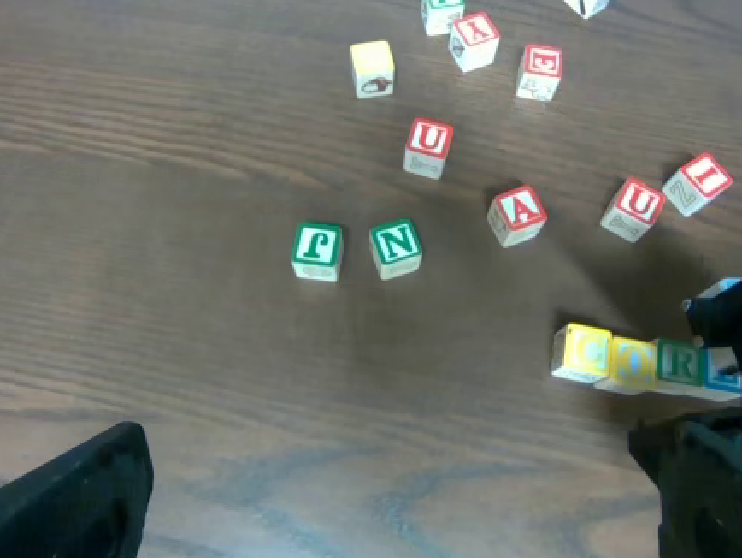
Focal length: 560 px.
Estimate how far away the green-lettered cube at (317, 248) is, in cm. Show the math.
Actual span ≈ 3.7 cm
Edge pixels: (314, 277), (321, 223)
Apparent span = sqrt((321 - 314)^2 + (277 - 223)^2) = 54 px
Distance from the camera = focal length * actual span / apparent span = 560 * 3.7 / 54 = 38.4 cm
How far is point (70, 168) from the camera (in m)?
0.420
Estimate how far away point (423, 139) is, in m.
0.408
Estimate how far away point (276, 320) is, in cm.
38.4
